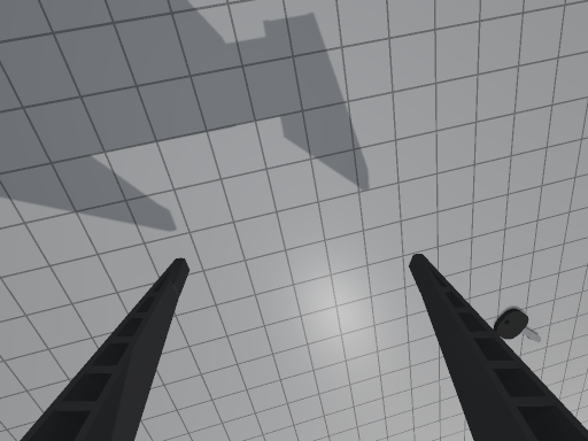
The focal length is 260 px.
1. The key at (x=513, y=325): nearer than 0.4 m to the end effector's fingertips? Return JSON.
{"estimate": true}
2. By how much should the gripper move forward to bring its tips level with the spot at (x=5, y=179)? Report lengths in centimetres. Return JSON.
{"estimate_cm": 2.1}
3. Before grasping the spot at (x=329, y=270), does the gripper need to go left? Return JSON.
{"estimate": false}
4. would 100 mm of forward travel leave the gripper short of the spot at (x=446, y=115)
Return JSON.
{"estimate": false}
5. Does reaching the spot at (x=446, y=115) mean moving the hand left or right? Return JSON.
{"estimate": "right"}
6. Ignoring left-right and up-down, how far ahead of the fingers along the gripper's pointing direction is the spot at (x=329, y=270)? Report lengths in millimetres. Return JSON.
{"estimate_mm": 21}
